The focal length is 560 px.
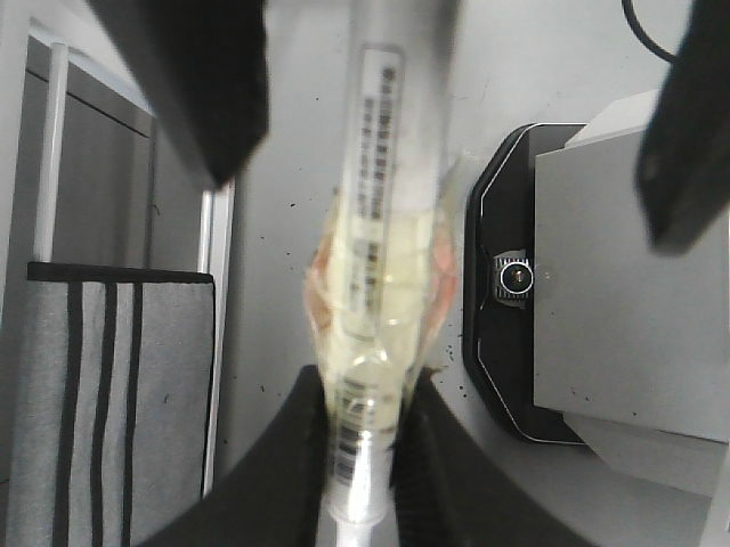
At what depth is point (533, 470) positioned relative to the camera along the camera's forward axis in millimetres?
967

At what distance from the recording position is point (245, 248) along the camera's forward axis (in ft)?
3.402

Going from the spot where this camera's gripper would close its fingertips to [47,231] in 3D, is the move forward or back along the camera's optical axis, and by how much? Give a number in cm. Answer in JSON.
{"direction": "forward", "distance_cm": 22.9}

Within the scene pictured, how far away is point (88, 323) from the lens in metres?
0.378

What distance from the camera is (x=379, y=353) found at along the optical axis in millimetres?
92

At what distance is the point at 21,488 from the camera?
329 mm

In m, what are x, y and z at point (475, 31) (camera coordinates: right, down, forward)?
(0.199, -0.400, 1.030)

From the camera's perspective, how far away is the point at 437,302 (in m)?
0.102

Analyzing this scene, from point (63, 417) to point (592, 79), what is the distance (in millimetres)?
968

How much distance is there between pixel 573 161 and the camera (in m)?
0.742

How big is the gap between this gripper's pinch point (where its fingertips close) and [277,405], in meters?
0.937

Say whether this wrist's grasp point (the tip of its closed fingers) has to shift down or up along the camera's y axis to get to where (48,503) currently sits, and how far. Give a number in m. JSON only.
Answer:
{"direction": "down", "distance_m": 0.122}

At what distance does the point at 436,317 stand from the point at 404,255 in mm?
24

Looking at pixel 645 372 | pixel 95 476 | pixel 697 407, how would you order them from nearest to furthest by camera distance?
pixel 95 476 < pixel 697 407 < pixel 645 372

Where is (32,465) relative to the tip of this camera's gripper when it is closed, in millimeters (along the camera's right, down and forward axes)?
(-197, 94, 220)

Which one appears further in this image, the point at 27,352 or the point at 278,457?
the point at 27,352

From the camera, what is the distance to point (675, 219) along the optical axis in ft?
0.230

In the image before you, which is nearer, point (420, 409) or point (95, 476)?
point (420, 409)

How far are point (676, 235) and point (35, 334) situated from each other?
358 mm

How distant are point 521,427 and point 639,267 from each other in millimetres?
366

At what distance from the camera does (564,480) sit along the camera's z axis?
0.961m

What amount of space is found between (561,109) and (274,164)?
0.528 meters

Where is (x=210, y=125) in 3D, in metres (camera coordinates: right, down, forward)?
(-0.022, -0.017, 0.078)

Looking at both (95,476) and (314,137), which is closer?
(95,476)

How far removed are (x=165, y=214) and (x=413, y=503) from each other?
1.033 m

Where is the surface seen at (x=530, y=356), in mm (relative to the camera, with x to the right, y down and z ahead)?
(254, 162, 867)

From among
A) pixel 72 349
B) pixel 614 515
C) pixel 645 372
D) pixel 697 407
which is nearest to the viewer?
pixel 72 349
